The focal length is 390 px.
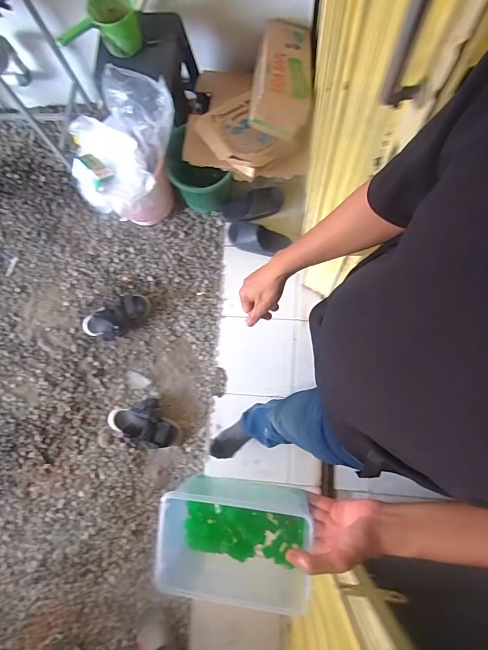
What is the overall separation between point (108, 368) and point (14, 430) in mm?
404

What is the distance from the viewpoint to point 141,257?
5.117ft

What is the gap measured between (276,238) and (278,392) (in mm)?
590

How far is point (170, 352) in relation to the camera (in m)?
1.489

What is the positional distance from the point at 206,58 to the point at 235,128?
436mm

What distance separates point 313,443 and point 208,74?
1.457m

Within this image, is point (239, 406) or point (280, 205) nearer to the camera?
point (239, 406)

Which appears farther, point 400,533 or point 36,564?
point 36,564

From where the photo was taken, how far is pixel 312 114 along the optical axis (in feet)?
3.905

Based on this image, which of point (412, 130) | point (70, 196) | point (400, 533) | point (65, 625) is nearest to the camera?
point (400, 533)

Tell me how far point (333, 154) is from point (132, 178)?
29.78 inches

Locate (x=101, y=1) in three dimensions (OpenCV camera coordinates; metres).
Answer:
(-0.436, -0.990, 1.179)

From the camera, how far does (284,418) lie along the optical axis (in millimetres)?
898

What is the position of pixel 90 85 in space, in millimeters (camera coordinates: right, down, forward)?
(-649, -1011, 1628)

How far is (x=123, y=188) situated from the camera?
1295 mm

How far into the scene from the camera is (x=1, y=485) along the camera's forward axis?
1.374 meters

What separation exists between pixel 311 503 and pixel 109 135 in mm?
1254

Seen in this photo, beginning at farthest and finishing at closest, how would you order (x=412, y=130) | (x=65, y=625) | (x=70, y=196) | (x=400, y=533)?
(x=70, y=196) > (x=65, y=625) > (x=412, y=130) > (x=400, y=533)

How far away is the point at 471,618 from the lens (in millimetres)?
1290

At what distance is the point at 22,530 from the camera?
52.44 inches

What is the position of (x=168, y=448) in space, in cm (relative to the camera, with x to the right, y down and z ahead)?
(-27.0, 44.4, 137.9)

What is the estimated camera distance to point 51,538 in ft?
4.331

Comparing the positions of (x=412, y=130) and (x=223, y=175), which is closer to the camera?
(x=412, y=130)
